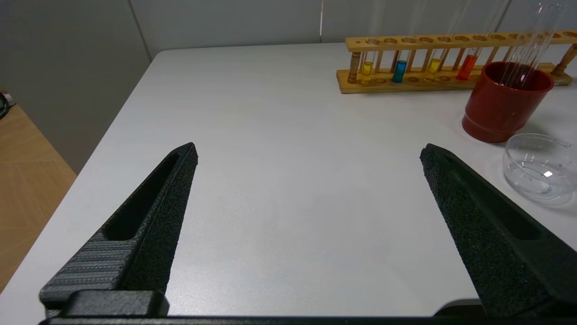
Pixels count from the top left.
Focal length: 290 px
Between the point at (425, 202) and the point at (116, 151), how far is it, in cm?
~42.9 centimeters
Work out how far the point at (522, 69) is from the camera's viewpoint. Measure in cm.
~39.3 centimeters
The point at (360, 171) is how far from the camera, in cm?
~38.3 centimeters
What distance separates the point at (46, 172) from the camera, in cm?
~141.7 centimeters
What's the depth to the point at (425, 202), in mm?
~345 millimeters
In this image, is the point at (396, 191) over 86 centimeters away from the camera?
no
